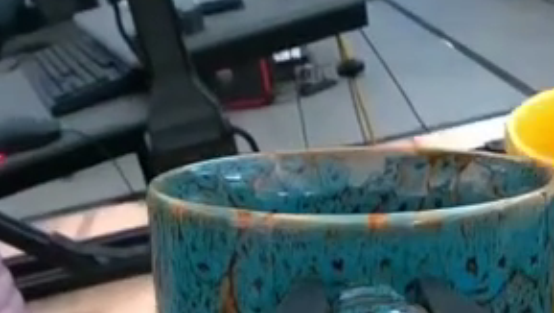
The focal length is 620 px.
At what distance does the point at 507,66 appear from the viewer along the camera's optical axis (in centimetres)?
357.5

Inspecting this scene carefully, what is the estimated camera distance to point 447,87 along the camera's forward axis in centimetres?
346.3

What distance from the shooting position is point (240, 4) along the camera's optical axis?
3.654 feet

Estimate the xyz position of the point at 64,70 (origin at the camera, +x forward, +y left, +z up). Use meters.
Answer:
(1.170, 0.385, 0.155)

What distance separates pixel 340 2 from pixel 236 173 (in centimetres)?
90.6

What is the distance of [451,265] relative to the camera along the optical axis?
0.107 metres

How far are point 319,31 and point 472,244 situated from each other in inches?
37.93

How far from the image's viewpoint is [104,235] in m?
0.730

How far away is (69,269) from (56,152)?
29.6 cm

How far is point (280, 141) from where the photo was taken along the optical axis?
3.216 metres

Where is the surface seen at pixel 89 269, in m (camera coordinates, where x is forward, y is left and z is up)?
(0.661, 0.196, -0.119)

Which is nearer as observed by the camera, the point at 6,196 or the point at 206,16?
the point at 6,196

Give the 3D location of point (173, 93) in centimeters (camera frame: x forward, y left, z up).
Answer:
(60.4, 9.7, 5.9)

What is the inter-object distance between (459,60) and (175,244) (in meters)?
3.935

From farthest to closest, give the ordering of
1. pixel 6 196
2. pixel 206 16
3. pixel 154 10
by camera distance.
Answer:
pixel 206 16, pixel 6 196, pixel 154 10

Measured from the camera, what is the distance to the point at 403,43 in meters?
4.433

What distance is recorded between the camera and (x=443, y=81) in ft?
11.716

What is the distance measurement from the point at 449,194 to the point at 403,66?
12.864 feet

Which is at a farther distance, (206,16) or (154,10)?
(206,16)

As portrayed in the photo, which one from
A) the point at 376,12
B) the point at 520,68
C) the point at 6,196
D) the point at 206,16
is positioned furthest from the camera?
the point at 376,12

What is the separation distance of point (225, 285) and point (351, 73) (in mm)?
1324

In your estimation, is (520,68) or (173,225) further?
(520,68)

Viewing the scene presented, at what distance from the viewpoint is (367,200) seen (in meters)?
0.184
